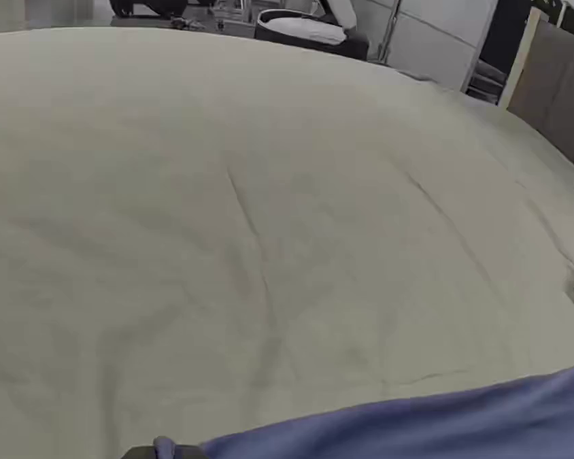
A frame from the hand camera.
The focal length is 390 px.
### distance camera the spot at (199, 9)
~384 cm

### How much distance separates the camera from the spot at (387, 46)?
~324 cm

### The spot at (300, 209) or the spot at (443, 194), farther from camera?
the spot at (443, 194)

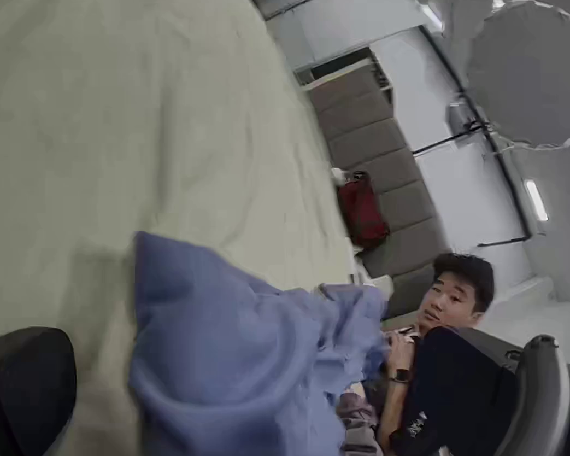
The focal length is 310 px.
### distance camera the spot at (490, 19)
~123 cm

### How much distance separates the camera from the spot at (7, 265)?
~6 cm

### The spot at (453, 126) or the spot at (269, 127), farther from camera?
the spot at (453, 126)

